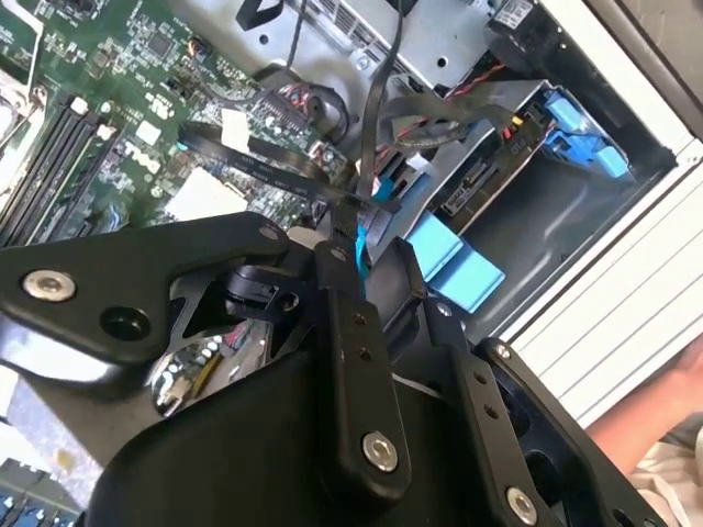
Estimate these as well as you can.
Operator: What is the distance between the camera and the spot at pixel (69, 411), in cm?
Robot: roughly 6.2 cm
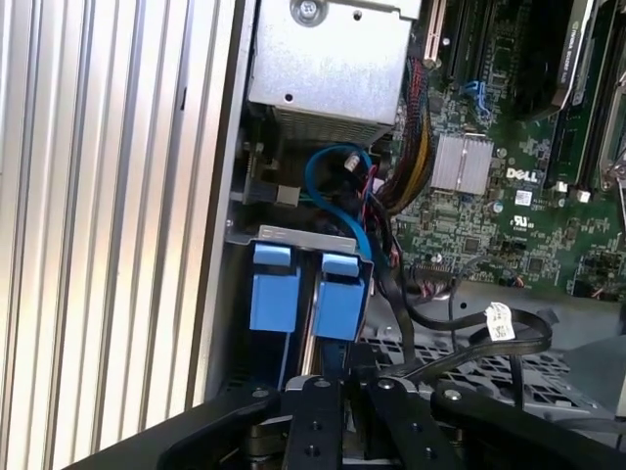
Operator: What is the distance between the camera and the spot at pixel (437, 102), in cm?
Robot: roughly 30.0 cm
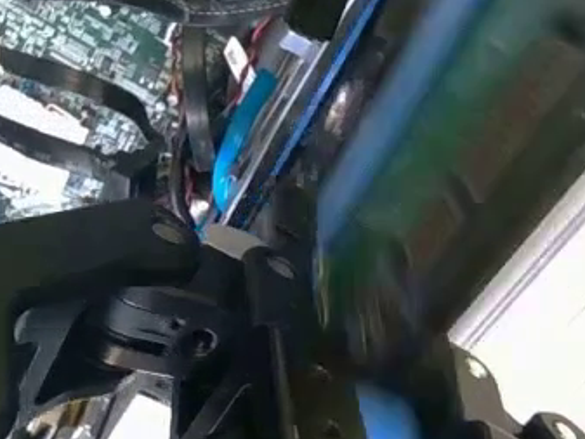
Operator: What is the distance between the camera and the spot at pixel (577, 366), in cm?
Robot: roughly 41.6 cm
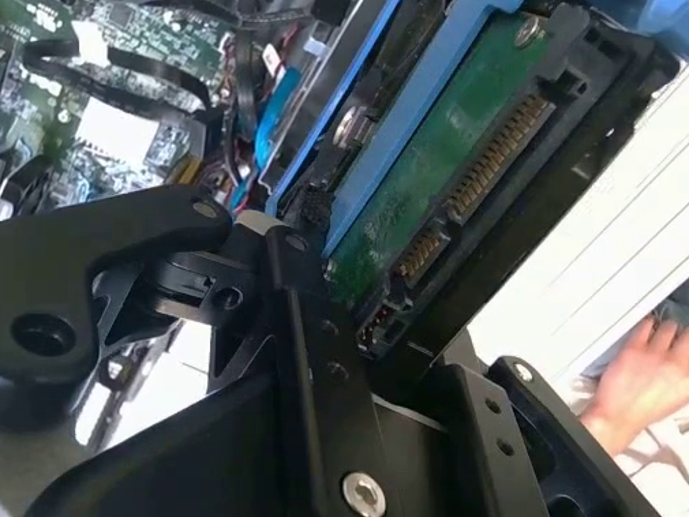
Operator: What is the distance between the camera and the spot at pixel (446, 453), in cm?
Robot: roughly 9.0 cm
